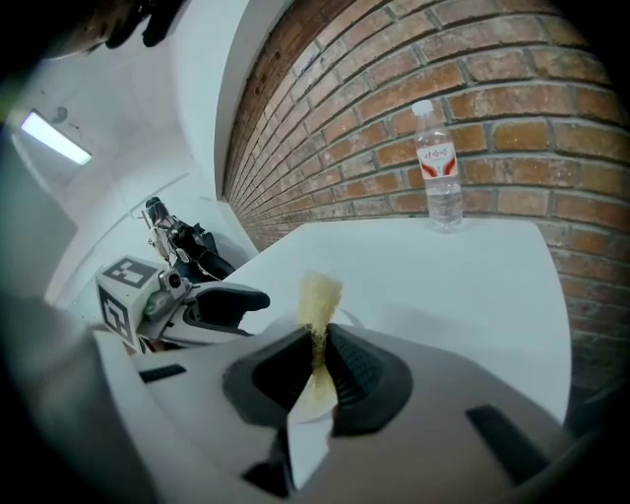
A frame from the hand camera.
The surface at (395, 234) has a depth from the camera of 307 mm.
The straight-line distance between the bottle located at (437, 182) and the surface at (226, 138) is 1118 mm.
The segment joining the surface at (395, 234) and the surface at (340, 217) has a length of 261 mm.
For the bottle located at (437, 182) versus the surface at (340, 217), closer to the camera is the bottle located at (437, 182).
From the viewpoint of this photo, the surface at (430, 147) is 167 mm away.
